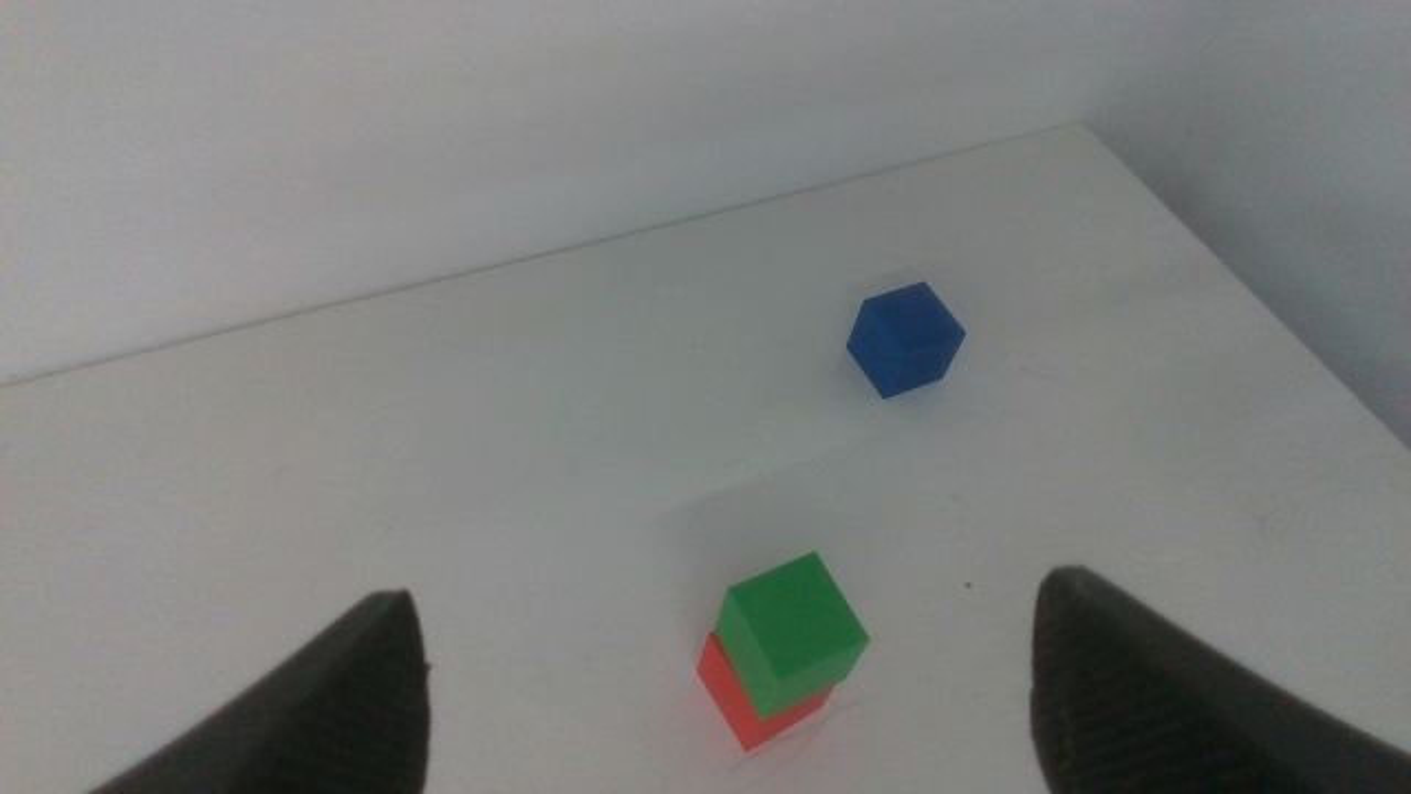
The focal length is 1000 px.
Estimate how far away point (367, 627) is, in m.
0.104
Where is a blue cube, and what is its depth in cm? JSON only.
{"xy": [905, 340], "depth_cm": 64.1}
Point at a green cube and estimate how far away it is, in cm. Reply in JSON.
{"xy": [792, 618], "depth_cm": 46.2}
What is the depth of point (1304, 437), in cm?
69.7
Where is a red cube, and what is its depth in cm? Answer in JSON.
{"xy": [739, 695], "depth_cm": 50.4}
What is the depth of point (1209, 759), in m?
0.083
